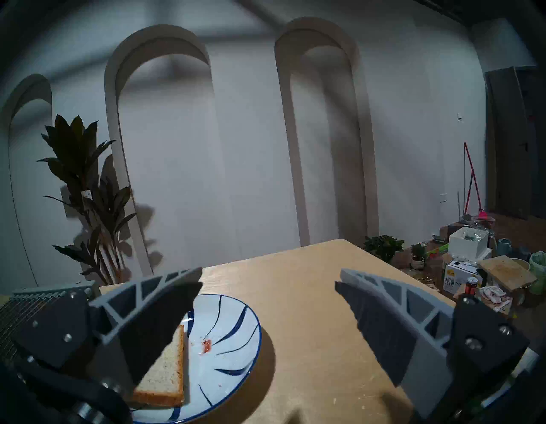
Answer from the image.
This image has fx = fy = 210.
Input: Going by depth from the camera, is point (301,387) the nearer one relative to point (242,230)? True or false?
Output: True
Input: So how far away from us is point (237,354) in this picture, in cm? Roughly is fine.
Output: 23
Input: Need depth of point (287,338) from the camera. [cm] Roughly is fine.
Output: 26
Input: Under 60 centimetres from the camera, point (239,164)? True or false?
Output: False
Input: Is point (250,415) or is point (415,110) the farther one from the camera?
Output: point (415,110)
